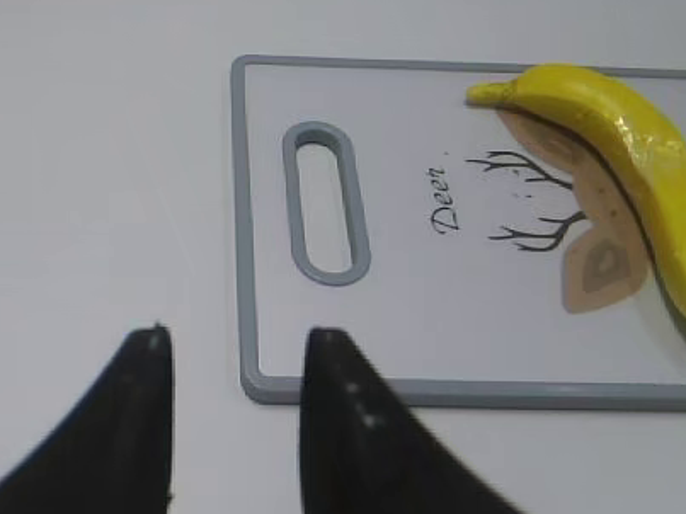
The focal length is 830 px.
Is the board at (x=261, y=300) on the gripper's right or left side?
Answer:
right
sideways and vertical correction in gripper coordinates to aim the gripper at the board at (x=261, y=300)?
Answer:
1.6 cm right / 13.0 cm down
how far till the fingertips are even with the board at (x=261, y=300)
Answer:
approximately 26.0 cm
